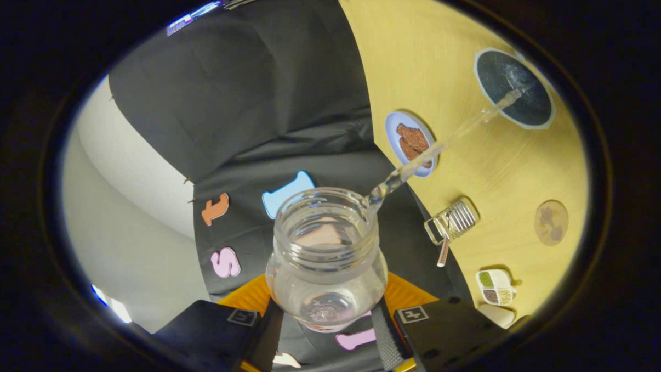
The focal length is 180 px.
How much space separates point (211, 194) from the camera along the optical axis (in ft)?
3.805

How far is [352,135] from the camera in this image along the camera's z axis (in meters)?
0.906

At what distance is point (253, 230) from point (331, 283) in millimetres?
919

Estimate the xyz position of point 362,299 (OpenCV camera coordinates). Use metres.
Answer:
(0.018, 0.074, 0.082)

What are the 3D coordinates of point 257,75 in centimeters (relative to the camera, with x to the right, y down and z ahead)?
(-33.2, -59.1, 63.0)

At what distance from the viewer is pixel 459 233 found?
0.293m

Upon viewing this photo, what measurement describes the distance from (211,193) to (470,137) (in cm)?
148.7

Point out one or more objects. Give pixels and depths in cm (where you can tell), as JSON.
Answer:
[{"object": "round brown coaster", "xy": [551, 222]}, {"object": "blue plate", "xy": [393, 133], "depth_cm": 48.7}, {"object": "small glass jar", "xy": [451, 220]}, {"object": "wooden table", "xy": [429, 53]}, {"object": "thin clear stream", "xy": [440, 146]}, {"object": "dark cup", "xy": [514, 89]}]

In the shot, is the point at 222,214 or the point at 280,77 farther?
the point at 222,214

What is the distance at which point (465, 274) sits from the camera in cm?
40.2

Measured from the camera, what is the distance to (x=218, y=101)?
686mm

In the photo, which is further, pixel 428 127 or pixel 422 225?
pixel 422 225

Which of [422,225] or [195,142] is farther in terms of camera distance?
[195,142]

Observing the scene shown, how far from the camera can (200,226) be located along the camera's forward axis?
41.64 inches

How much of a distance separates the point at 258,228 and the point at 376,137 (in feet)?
2.501

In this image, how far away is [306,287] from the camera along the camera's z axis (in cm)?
8.2

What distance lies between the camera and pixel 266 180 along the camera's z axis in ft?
3.268

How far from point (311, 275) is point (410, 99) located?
1.391 ft
